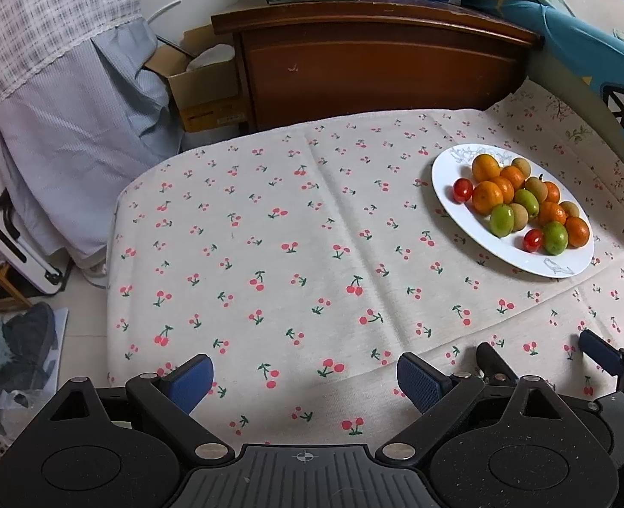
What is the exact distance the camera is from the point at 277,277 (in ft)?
0.848

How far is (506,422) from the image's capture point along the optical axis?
60 mm

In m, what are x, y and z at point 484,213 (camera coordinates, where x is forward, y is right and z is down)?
(0.282, 0.170, -0.043)

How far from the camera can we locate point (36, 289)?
24.62 inches

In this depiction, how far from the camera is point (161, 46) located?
581mm

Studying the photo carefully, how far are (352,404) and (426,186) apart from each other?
0.237m

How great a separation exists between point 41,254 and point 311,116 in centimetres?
70.4

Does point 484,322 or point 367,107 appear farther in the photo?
point 367,107

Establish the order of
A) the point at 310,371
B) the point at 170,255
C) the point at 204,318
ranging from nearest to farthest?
the point at 310,371 < the point at 204,318 < the point at 170,255

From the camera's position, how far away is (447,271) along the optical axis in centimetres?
25.5

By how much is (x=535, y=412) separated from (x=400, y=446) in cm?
4.8

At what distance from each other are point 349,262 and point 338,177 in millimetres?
114

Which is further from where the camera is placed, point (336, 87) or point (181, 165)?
point (336, 87)

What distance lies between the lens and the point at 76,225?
489mm

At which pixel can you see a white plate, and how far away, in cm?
[446, 190], 30.0 cm

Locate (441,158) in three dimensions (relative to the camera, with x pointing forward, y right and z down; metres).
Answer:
(0.333, 0.146, -0.111)

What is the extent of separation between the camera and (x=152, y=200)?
330 millimetres

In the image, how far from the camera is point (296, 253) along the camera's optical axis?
0.273 meters
